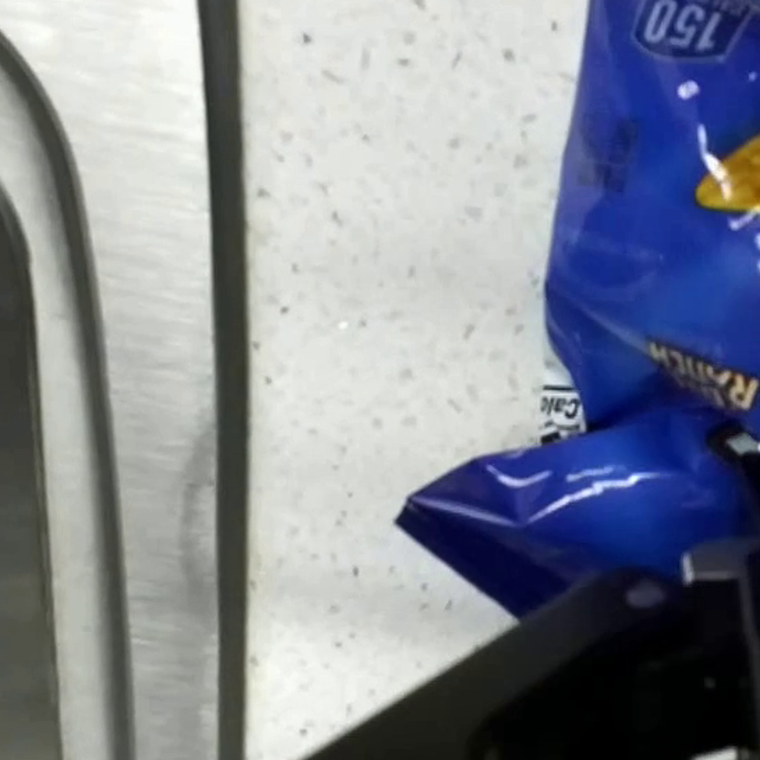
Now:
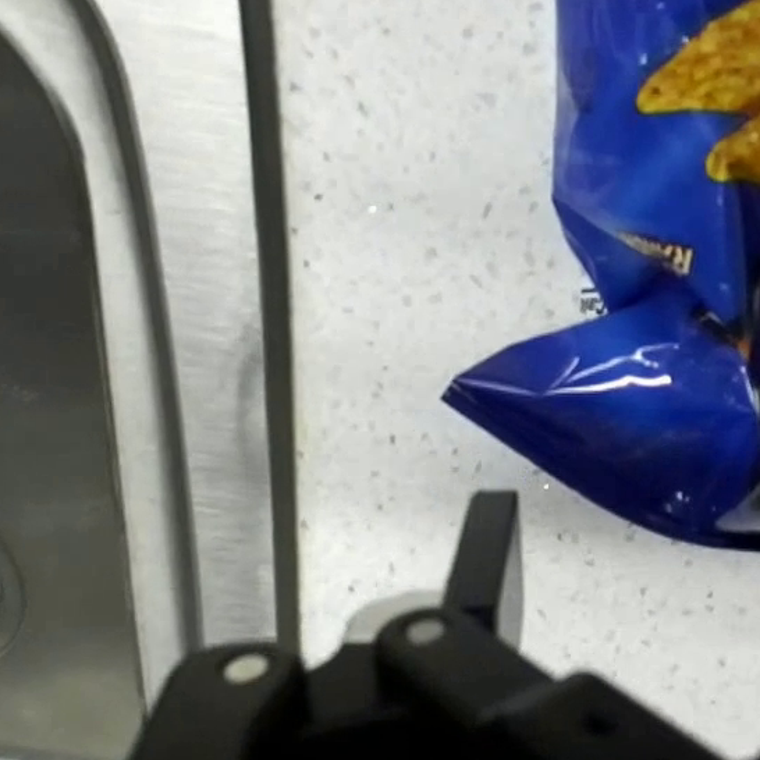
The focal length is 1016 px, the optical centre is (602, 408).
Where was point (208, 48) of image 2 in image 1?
[169, 148]
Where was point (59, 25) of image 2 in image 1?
[7, 117]
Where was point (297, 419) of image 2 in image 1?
[251, 546]
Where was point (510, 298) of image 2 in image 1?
[491, 424]
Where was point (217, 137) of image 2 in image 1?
[175, 243]
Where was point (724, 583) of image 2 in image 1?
hidden
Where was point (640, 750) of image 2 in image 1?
on the gripper
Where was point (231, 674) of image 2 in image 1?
on the gripper
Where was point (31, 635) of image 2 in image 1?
out of view
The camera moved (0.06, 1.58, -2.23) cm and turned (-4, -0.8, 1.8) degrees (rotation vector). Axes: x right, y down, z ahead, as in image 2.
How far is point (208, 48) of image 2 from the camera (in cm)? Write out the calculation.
In image 1: (169, 148)
Lens distortion: small
Corrected for the turn = (169, 148) rotated by (4, 0.8, -1.8) degrees = (168, 87)
Shift in x = 168 − 208 = -40 px
Pixels from centre = 168 − 602 = -434 px
Depth = (focal length × move right − pixels from centre × move ahead) ÷ shift = (1016 × 0.06 − (-434) × (-2.23)) ÷ (-40) = (60.96 − 967.82) ÷ (-40) = -906.86 ÷ (-40) = 22.7 cm
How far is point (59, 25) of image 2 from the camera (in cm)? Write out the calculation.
In image 1: (7, 117)
Lens distortion: small
Corrected for the turn = (7, 117) rotated by (4, 0.8, -1.8) degrees = (3, 60)
Shift in x = 3 − 59 = -56 px
Pixels from centre = 3 − 602 = -599 px
Depth = (focal length × move right − pixels from centre × move ahead) ÷ shift = (1016 × 0.06 − (-599) × (-2.23)) ÷ (-56) = (60.96 − 1335.77) ÷ (-56) = -1274.81 ÷ (-56) = 22.8 cm
